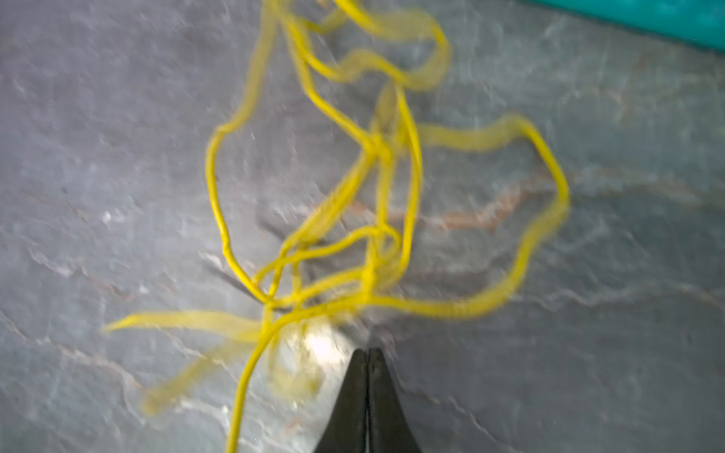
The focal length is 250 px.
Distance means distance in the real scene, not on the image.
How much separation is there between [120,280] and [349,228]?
0.407 feet

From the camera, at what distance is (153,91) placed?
134mm

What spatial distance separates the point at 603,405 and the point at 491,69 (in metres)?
0.117

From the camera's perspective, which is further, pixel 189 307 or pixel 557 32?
pixel 189 307

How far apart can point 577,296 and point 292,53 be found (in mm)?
148

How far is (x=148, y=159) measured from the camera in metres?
0.132

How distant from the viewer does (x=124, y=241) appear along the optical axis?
0.431ft

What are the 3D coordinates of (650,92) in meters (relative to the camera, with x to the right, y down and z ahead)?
(0.098, -0.040, 0.088)

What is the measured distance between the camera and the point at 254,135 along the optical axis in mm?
119

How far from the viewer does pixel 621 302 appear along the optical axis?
0.085m

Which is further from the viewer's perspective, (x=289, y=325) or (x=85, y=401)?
(x=85, y=401)

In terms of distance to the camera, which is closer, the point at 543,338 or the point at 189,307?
the point at 543,338

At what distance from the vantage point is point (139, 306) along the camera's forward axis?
4.97 inches

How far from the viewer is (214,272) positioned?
11.9cm

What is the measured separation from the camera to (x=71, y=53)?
0.491ft

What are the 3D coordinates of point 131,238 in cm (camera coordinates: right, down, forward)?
(-12.1, 1.0, 13.0)

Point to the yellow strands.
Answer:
(376, 145)

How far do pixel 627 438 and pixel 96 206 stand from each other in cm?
24.7
